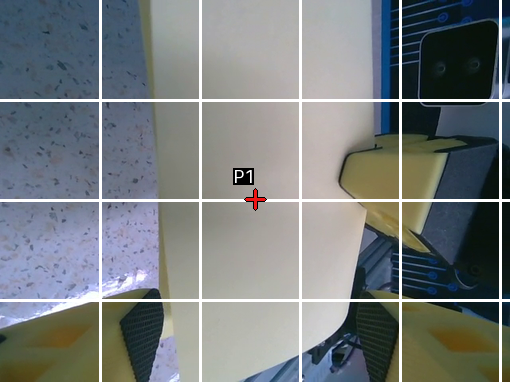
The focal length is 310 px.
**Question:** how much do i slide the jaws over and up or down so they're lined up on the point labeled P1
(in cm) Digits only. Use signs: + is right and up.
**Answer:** (-0.2, 1.6)

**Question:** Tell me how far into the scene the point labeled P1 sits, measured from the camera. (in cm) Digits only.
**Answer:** 11.8

